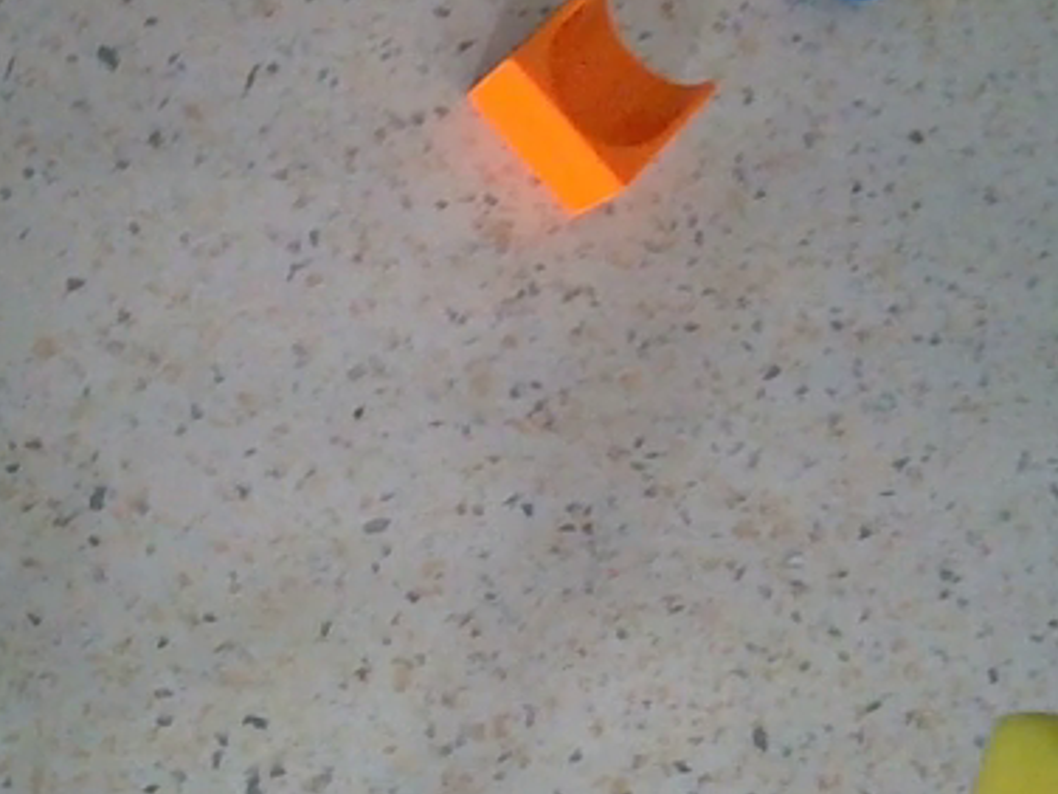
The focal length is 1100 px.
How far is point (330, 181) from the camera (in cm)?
19.7
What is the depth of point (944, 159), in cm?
25.0
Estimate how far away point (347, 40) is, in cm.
20.2
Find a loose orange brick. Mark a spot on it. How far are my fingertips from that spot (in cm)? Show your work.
Where the fingertips would meet: at (431, 767), depth ≈ 9.3 cm
Loose orange brick: at (586, 99), depth ≈ 20.1 cm
Forward = object depth − fingertip depth = 20.1 − 9.3 = 10.8 cm
Right of the fingertips ≈ 3.0 cm
Down from the fingertips ≈ -8.3 cm
Distance = √(forward² + right² + down²) = √(10.8² + 3.0² + (-8.3)²) = 13.9 cm
